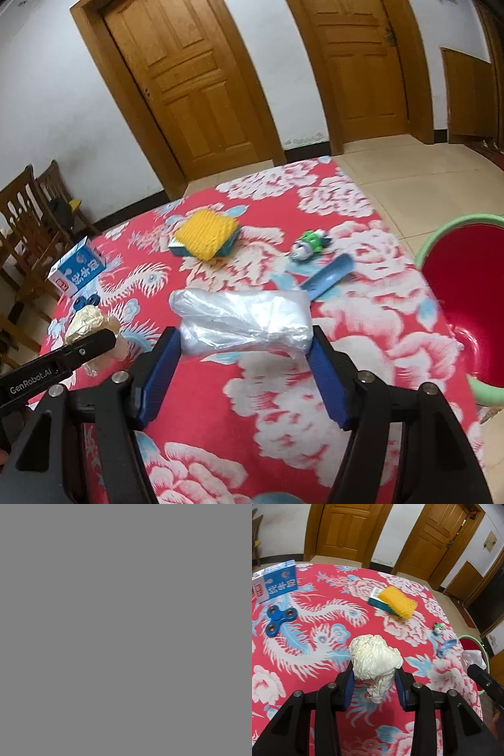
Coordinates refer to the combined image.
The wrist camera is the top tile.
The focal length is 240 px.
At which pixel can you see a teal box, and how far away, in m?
(229,246), 0.290 m

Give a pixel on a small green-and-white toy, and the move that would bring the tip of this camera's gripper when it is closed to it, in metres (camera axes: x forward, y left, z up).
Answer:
(308, 243), offset (0.105, -0.060, 0.054)

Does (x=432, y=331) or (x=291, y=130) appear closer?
(x=432, y=331)

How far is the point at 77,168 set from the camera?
1.60m

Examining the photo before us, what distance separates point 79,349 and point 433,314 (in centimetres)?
28.2

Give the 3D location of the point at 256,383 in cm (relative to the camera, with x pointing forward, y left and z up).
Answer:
(16.6, -0.4, -10.2)

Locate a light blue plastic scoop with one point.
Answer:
(325,277)

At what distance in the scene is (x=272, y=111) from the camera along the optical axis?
1.43 meters

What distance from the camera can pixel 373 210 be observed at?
26.6 cm

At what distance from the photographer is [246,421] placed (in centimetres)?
14.4

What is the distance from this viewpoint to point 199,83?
4.754ft

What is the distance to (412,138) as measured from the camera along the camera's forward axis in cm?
156.7

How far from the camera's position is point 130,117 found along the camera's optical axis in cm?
139.2

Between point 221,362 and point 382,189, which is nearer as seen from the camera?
point 221,362

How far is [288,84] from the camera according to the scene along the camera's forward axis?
128.6cm

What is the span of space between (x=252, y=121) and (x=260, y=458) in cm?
190.2

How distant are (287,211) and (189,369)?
22.8 centimetres

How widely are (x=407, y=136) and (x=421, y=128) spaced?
0.19m

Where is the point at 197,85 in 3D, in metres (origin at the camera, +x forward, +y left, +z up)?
(1.464, 0.394, 1.277)

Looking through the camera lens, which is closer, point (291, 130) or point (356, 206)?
point (356, 206)
